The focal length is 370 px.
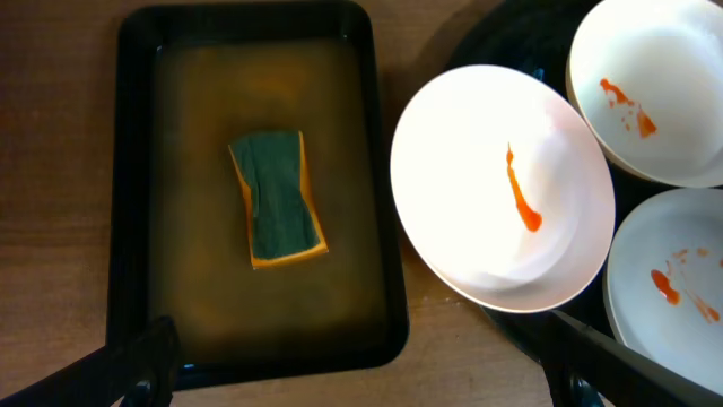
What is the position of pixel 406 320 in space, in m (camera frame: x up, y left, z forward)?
(-0.081, -0.030, 0.255)

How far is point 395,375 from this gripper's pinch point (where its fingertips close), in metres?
0.196

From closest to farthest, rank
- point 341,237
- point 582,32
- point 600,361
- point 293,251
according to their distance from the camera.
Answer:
point 600,361 → point 293,251 → point 341,237 → point 582,32

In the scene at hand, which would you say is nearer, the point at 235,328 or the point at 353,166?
the point at 235,328

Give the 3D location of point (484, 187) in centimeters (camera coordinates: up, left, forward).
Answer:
(1.4, -9.8, 29.5)

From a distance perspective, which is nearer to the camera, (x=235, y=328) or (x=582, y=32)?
(x=235, y=328)

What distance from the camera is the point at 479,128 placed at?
30.1cm

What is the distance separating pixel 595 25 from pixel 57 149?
0.471 m

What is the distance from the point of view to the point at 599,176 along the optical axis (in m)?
0.295

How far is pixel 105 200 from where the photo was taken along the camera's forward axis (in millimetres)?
282

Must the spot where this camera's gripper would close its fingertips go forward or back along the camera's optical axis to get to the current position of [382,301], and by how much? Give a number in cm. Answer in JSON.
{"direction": "forward", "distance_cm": 18.2}

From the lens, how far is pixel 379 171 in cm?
29.6

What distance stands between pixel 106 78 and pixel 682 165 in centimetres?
50.1

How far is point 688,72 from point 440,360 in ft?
1.151

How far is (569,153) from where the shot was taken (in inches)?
11.92

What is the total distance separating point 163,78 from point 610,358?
0.347m

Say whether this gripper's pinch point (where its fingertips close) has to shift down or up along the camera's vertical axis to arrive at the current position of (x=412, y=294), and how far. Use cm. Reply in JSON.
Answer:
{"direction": "down", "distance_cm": 3.5}

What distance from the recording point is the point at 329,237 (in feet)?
0.935

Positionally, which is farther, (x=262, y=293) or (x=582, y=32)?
(x=582, y=32)

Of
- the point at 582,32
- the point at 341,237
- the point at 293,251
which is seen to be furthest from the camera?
the point at 582,32

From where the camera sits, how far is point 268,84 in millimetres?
311

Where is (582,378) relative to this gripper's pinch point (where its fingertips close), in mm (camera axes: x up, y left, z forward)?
(-3, -47, -18)

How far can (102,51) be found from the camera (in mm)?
310

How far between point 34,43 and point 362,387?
388 millimetres

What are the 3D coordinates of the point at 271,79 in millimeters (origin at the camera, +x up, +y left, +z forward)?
(107, 77, 312)

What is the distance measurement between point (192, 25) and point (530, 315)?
1.167 ft

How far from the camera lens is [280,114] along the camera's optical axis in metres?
0.305
